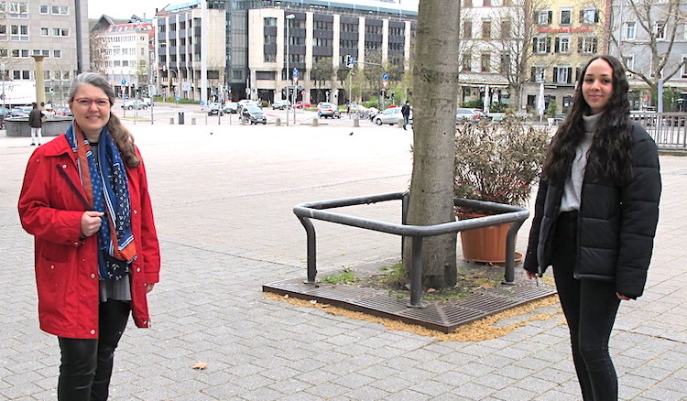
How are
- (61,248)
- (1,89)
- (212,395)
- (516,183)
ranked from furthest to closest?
1. (1,89)
2. (516,183)
3. (212,395)
4. (61,248)

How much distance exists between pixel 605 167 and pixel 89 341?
235 centimetres

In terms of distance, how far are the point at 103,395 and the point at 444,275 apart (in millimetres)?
3557

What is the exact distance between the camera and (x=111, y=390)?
14.9 ft

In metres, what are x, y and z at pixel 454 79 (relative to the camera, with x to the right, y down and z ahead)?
(0.92, -1.00, 6.52)

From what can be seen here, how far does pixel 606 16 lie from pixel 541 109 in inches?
321

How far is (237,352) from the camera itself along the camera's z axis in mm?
5250

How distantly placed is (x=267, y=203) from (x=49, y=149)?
952cm

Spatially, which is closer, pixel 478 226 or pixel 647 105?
pixel 478 226

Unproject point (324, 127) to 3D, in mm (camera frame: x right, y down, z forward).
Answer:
(-1129, -4377, 47469)

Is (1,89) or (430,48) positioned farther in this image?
(1,89)

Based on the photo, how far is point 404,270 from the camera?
6.74 meters

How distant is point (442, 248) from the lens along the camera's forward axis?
6.61 meters

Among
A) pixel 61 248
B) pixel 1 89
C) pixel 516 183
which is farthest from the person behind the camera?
pixel 1 89

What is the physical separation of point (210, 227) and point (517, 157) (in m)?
4.57

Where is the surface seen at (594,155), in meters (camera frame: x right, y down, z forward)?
(1.11, -0.20, 3.50)

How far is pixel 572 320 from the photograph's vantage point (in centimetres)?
372

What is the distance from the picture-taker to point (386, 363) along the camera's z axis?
500 centimetres

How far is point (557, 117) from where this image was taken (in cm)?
5578

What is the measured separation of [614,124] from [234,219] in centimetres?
819

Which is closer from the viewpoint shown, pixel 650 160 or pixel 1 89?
pixel 650 160

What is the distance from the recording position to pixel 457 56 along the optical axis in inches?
255

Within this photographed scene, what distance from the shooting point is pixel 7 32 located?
6122 cm
